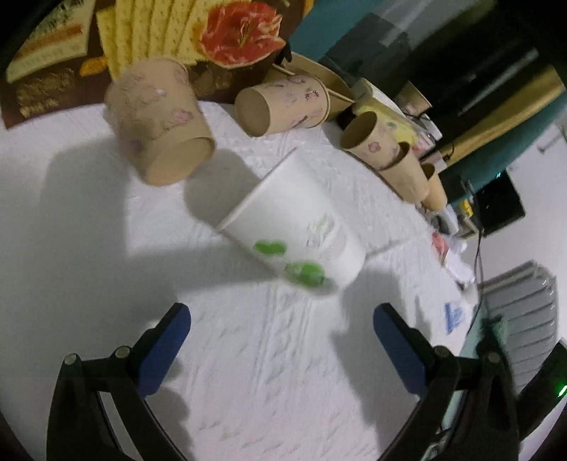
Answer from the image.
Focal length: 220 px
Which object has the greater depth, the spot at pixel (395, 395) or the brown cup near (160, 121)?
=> The spot at pixel (395, 395)
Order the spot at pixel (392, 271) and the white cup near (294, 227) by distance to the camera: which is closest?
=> The white cup near (294, 227)
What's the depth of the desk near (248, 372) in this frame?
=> Approximately 4.9 in
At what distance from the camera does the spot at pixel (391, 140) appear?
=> Approximately 10.2 in
